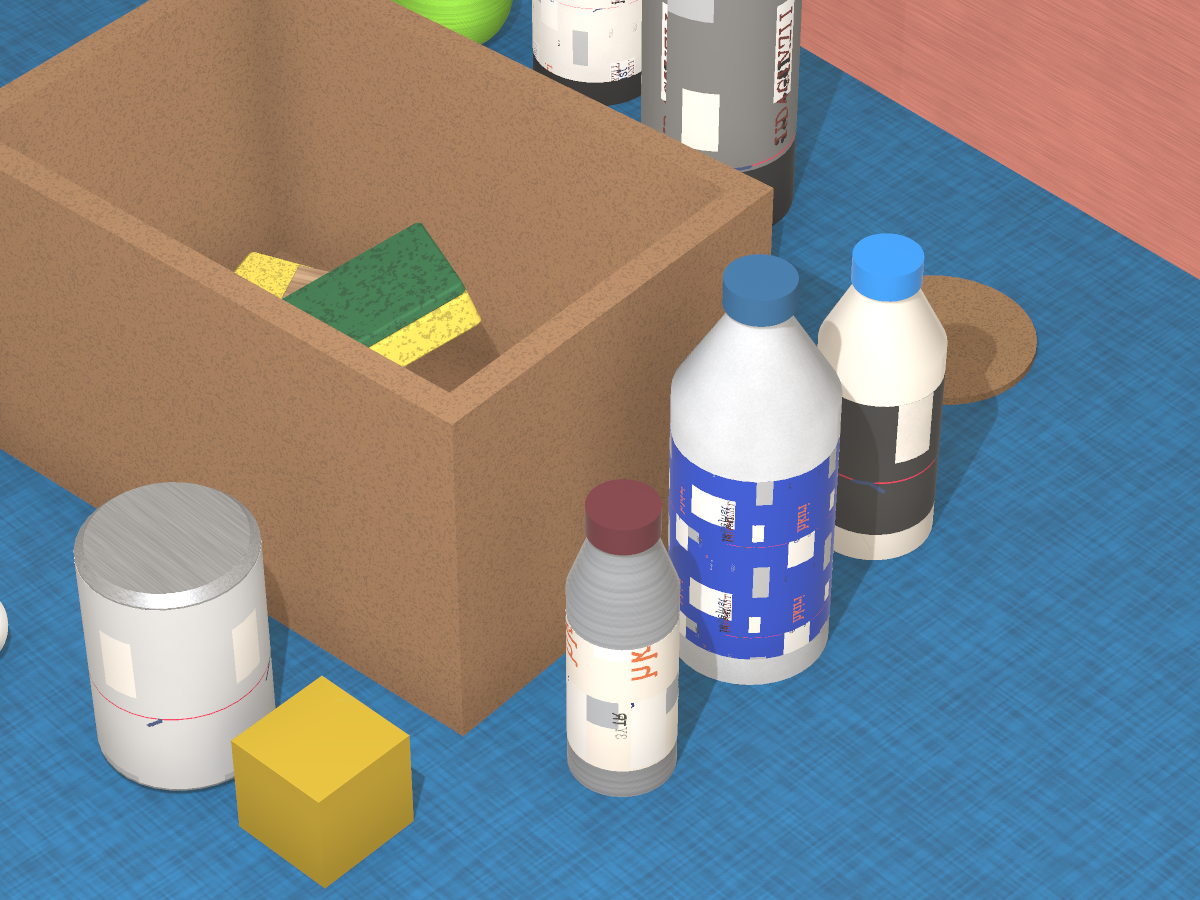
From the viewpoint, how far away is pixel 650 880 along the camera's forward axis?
4.609 ft

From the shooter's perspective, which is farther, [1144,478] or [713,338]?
[1144,478]

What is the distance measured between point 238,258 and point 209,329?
0.26 metres

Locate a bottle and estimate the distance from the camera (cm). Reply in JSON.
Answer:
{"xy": [886, 400], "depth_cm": 148.8}

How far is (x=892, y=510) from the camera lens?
152.9 cm

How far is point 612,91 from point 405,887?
0.54 metres

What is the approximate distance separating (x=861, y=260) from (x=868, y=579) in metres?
0.15

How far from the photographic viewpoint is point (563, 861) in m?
1.41

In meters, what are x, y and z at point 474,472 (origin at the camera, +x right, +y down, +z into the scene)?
(-0.049, 0.009, 1.382)

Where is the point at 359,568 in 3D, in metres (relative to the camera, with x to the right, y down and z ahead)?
(-0.099, 0.049, 1.452)

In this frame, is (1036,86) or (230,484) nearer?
(230,484)

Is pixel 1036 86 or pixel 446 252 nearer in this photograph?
pixel 446 252

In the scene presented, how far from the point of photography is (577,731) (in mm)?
1427

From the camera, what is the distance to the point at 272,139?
65.67 inches

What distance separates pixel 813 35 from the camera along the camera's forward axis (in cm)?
209.2

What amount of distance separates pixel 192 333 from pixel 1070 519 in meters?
0.40

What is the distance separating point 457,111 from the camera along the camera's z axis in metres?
1.56

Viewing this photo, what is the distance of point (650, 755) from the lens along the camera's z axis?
1428 mm
